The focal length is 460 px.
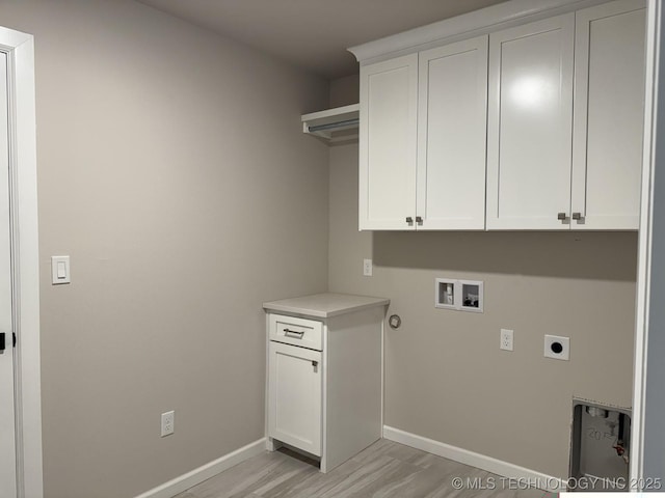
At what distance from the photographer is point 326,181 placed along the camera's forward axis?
3396mm

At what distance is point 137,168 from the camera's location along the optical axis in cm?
227

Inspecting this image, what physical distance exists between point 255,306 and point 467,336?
4.23 ft

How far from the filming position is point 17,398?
6.21 feet

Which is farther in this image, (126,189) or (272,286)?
(272,286)

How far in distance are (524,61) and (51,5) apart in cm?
207

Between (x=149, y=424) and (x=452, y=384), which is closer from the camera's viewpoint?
(x=149, y=424)

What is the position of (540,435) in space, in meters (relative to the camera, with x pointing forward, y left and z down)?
(2.49, -1.11, 1.00)

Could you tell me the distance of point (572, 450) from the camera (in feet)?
7.55

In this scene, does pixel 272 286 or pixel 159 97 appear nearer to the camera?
pixel 159 97

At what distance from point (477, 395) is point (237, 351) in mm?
1434

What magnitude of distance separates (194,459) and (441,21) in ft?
8.76

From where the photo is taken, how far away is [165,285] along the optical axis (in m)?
2.40

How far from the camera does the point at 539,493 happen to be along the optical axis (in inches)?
95.9

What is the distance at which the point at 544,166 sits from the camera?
2.12 meters

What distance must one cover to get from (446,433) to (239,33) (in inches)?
104

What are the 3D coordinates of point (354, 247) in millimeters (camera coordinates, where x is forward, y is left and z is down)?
(3279, -158, -11)

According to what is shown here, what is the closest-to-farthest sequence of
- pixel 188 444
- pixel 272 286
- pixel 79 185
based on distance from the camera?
pixel 79 185 < pixel 188 444 < pixel 272 286

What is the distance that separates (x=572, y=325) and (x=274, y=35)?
2247mm

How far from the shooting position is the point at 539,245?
2.48 metres

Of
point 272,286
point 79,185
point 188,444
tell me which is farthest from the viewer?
point 272,286

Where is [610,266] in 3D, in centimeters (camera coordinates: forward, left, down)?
(225, -135, 8)

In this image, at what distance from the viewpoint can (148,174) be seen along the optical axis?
231 cm
